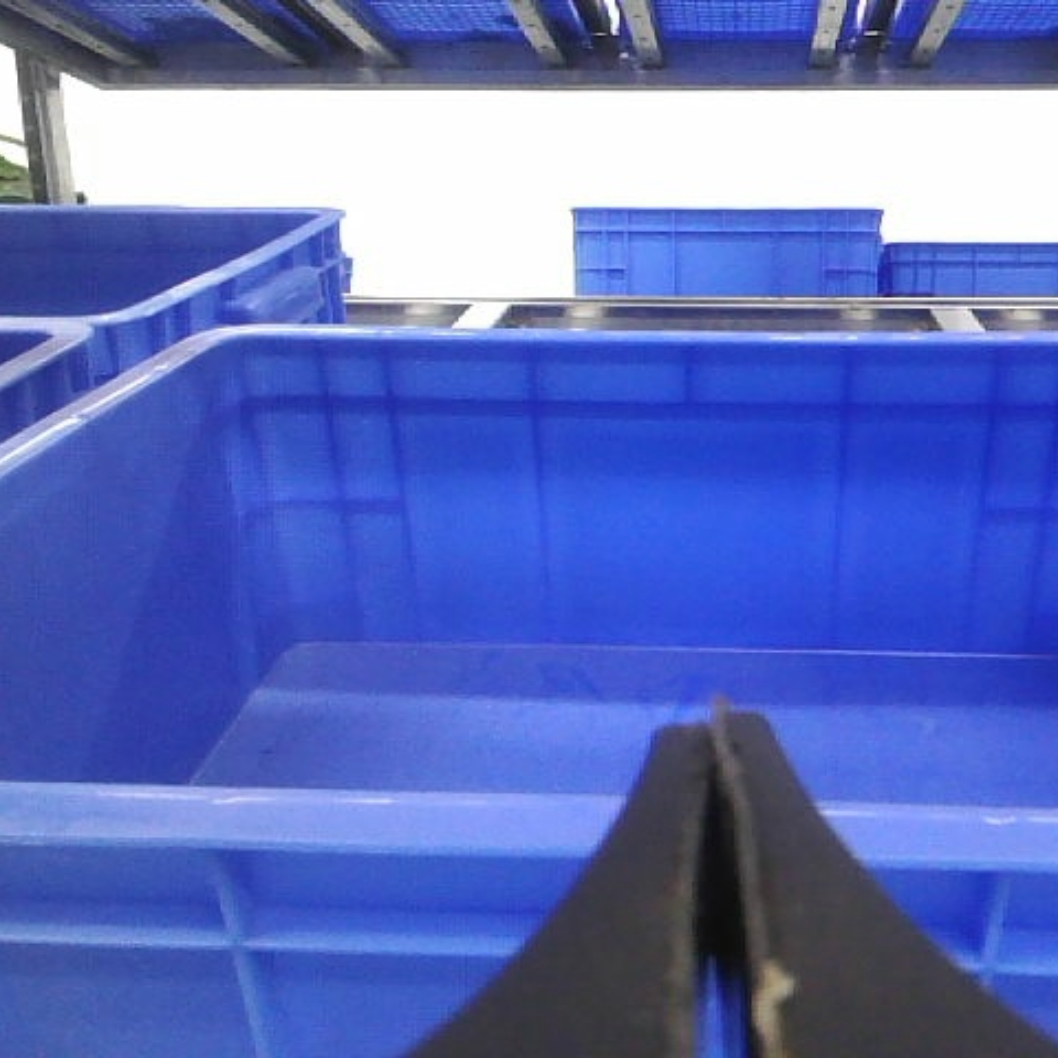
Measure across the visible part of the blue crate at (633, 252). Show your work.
True size ≈ 42.2 cm
Opposite edges: (576, 251), (878, 251)
Size in pixels = 878 - 576 = 302 px
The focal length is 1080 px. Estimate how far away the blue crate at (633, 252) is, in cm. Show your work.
Distance = focal length * true size / size in pixels = 1080 * 42.2 / 302 = 150.9 cm
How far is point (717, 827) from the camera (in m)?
0.092
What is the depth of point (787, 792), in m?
0.095
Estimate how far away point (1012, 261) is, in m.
1.844
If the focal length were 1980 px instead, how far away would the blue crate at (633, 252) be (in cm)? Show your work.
Distance = focal length * true size / size in pixels = 1980 * 42.2 / 302 = 276.7 cm
